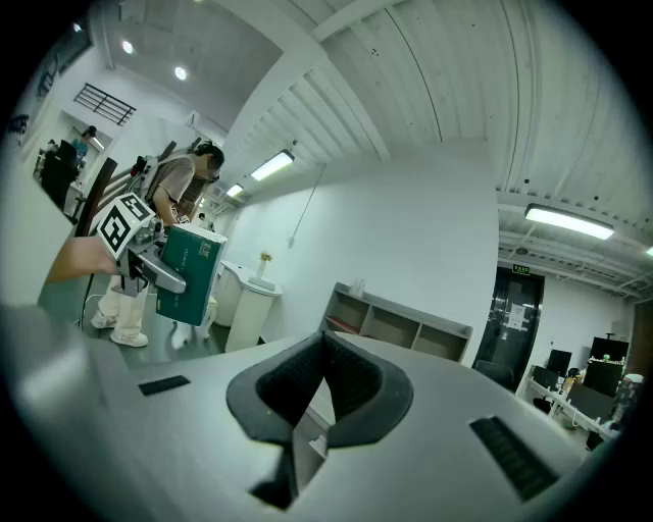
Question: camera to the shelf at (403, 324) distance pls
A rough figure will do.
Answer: 0.9 meters

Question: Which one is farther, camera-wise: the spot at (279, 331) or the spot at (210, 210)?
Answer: the spot at (210, 210)

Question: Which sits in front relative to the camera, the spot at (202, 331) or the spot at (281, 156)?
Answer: the spot at (202, 331)

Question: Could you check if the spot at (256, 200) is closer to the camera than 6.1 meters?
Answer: yes

